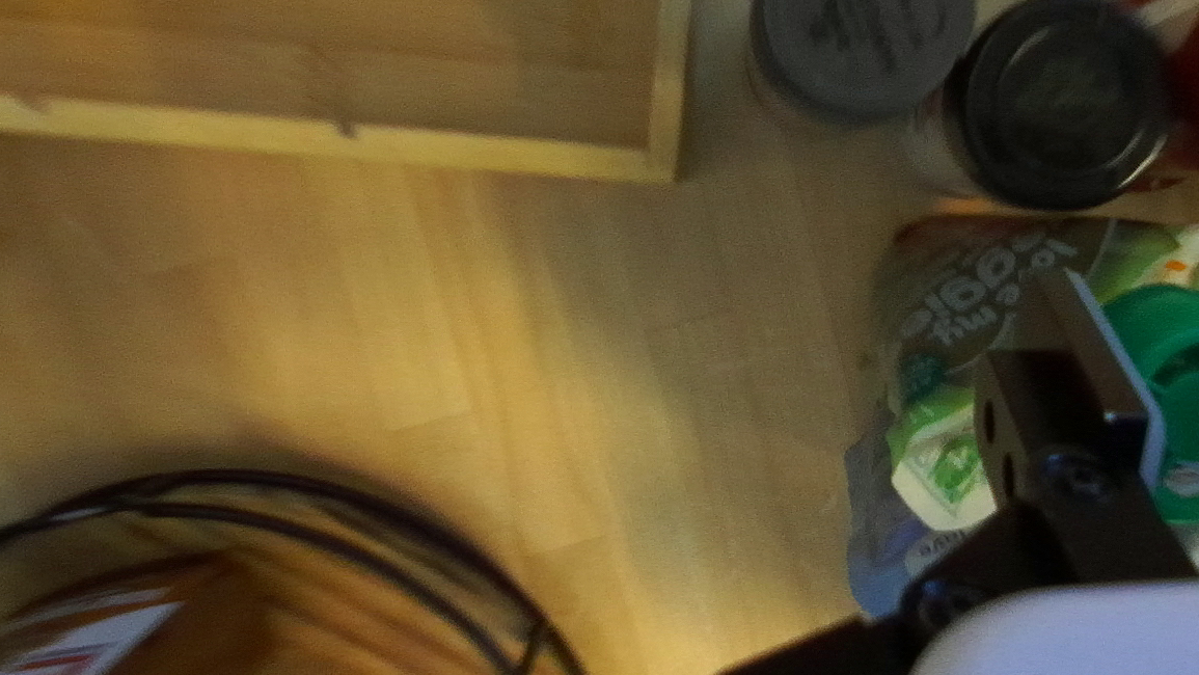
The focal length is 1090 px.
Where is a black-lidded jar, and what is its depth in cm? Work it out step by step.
Pixel: (1062, 102)
Opposite edges: (982, 191), (1138, 20)
Apparent size = sqrt((1138 - 982)^2 + (191 - 20)^2) = 231 px
Physical size: about 4.6 cm
Depth = focal length * physical size / apparent size = 1090 * 4.6 / 231 = 21.7 cm
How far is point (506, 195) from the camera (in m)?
0.326
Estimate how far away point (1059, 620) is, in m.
0.080
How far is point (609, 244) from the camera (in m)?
0.329
